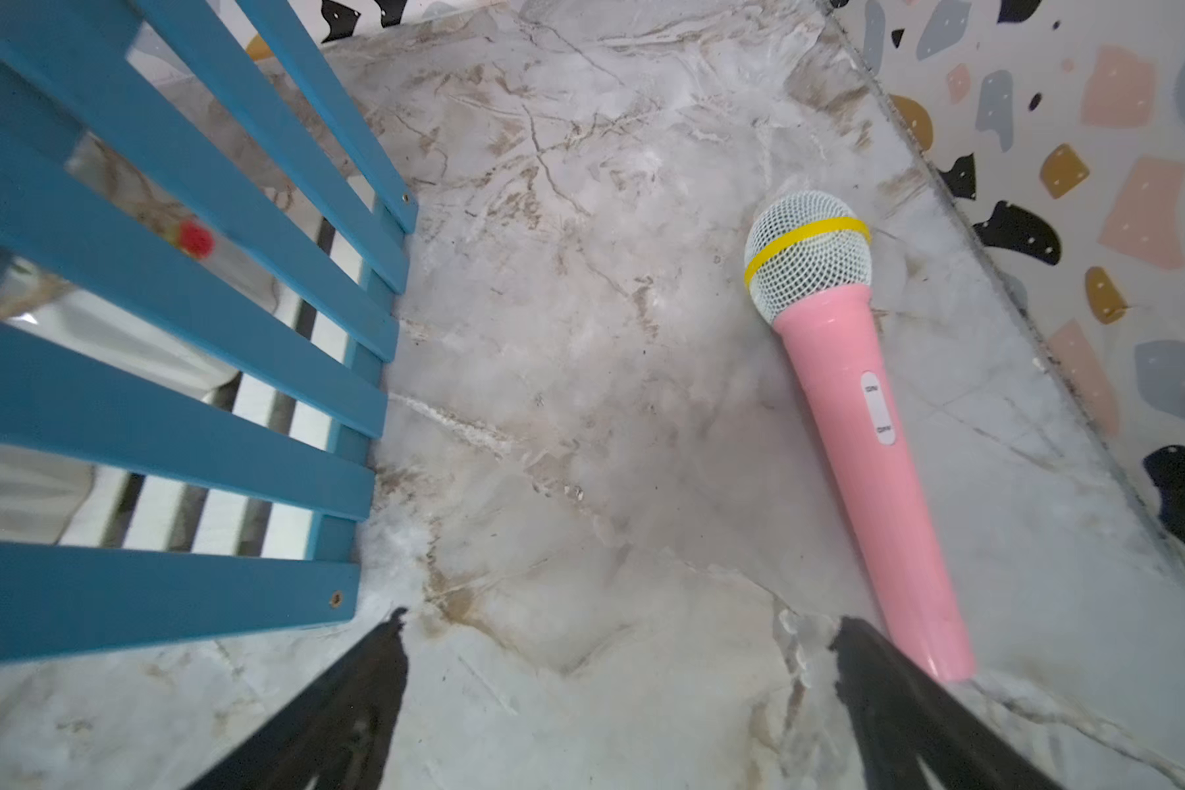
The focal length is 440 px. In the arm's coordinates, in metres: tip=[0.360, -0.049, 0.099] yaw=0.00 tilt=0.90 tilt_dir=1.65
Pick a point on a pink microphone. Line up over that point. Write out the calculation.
Pink microphone: at (863, 411)
Going straight down, the gripper lands at: (646, 628)
Offset right in the picture ≈ 0.083 m
Offset up in the picture ≈ 0.069 m
Picture right, in the arm's axes = (cos(yaw), sin(yaw)) = (cos(0.00), sin(0.00)) = (1.000, 0.000)
Picture up, in the arm's axes = (-sin(yaw), cos(yaw)) = (0.000, 1.000)
Move = offset right × picture right + offset up × picture up = 0.083 × (1.000, 0.000) + 0.069 × (0.000, 1.000) = (0.083, 0.069) m
Goal = tip + move = (0.360, -0.049) + (0.083, 0.069) = (0.443, 0.020) m
Distance to move = √(0.083² + 0.069²) = 0.108 m
Lined up before the move (within 0.02 m)? 0.108 ≥ 0.02, so no
